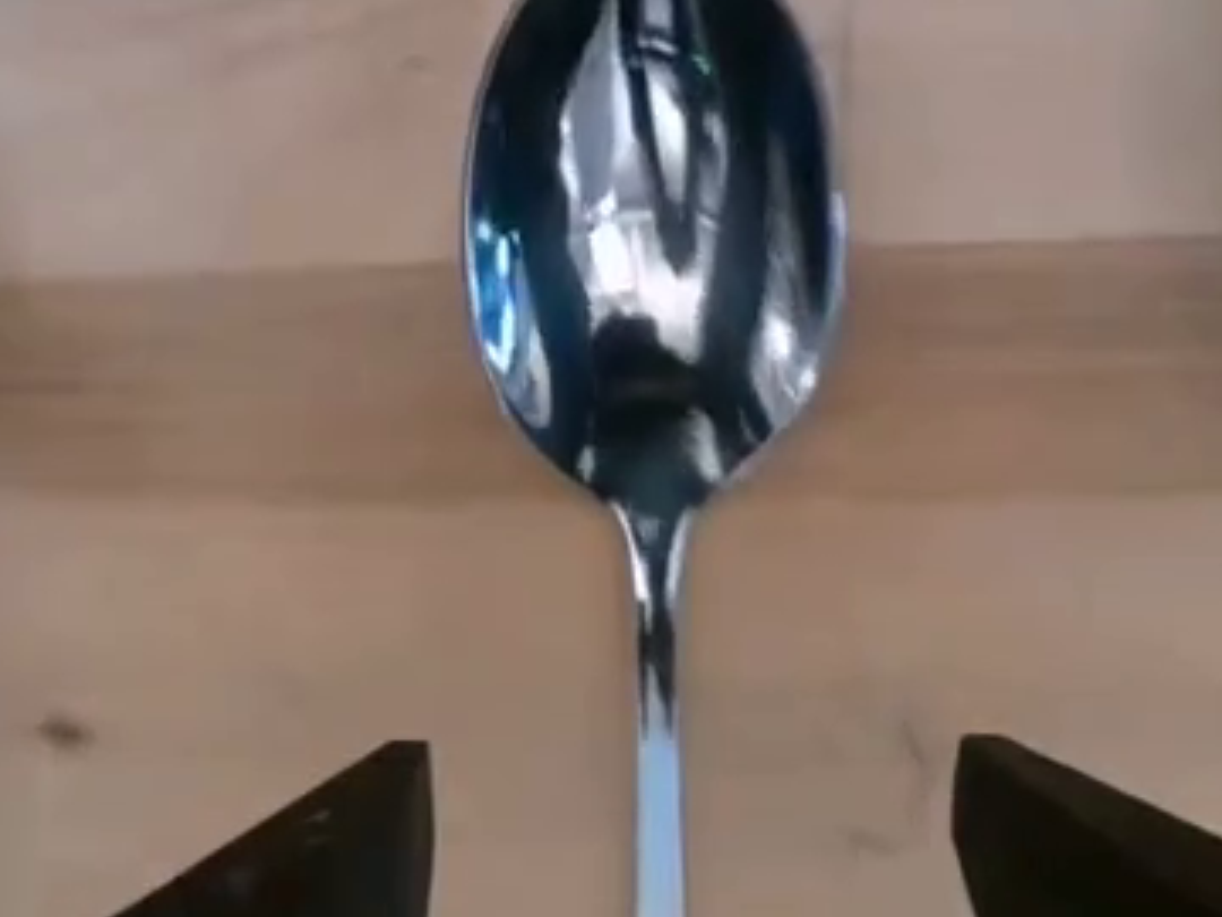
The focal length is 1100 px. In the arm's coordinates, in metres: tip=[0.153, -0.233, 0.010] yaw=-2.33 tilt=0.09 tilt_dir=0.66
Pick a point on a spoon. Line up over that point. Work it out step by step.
Spoon: pixel (653, 358)
Where the gripper would land: (688, 686)
Offset right in the image ≈ -0.005 m
Offset up in the image ≈ 0.040 m
Image right, in the arm's axes = (cos(yaw), sin(yaw)) = (cos(-2.33), sin(-2.33)) = (-0.688, -0.725)
Image up, in the arm's axes = (-sin(yaw), cos(yaw)) = (0.725, -0.688)
Move = offset right × image right + offset up × image up = -0.005 × (-0.688, -0.725) + 0.040 × (0.725, -0.688) = (0.032, -0.024) m
Goal = tip + move = (0.153, -0.233) + (0.032, -0.024) = (0.185, -0.257) m
Distance to move = √(0.032² + (-0.024)²) = 0.040 m
Already lined up (within 0.02 m)? 0.040 ≥ 0.02, so no
